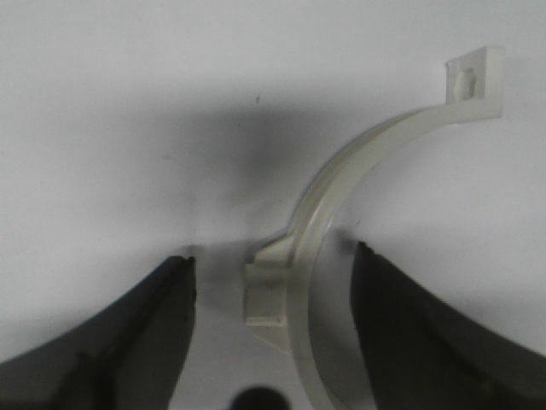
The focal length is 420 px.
Question: Distance of pixel (x=220, y=363) from the lens (cm)? Number only.
Answer: 13.8

Question: Estimate the camera's range to pixel (x=250, y=250). [cm] Number only.
Answer: 13.7

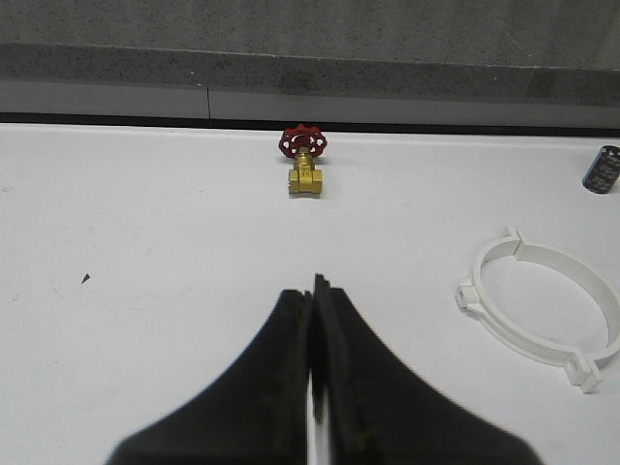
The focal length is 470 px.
Question: Distance of pixel (x=244, y=162) from the lens (cm)? Number only.
Answer: 53.1

Question: Estimate the camera's range to pixel (x=274, y=258). [cm] Number only.
Answer: 43.0

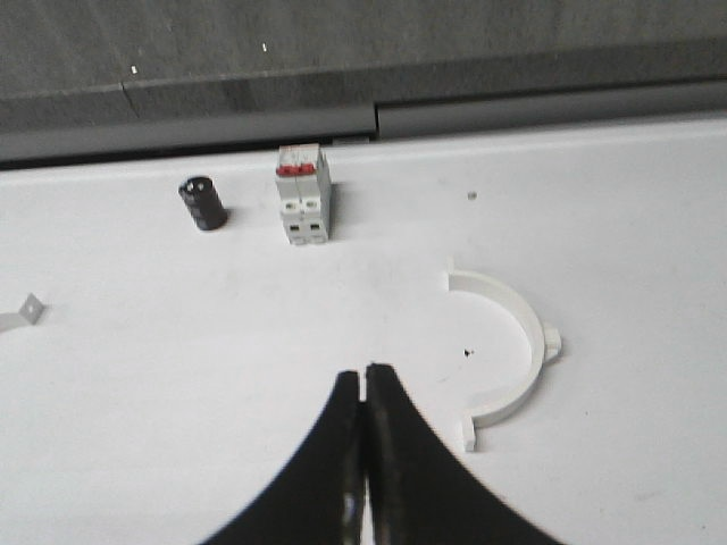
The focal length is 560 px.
Question: Distance of pixel (x=411, y=449) from the lens (cm)? Number only.
Answer: 8.1

Question: Estimate the camera's range to pixel (x=194, y=386). [cm] Number only.
Answer: 41.8

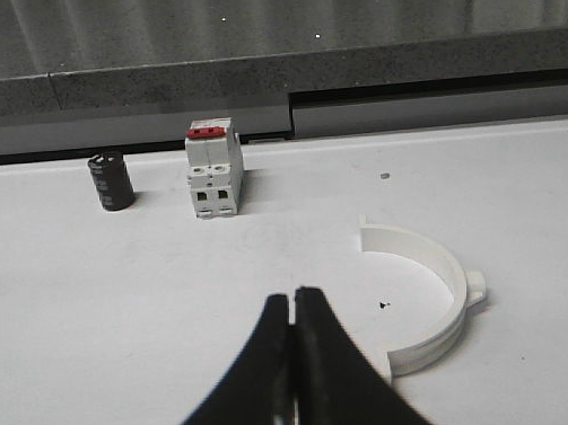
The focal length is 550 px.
Question: Distance of pixel (x=459, y=45) from the lens (cm)? Number only.
Answer: 50.8

Question: Estimate the camera's range to pixel (x=490, y=350). [cm] Number only.
Answer: 32.7

